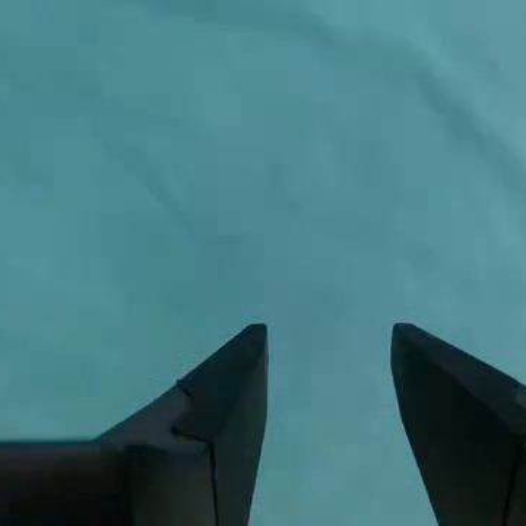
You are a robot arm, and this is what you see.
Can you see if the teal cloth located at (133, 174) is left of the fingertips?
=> yes
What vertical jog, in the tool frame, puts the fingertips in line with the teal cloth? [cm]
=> up: 3.2 centimetres
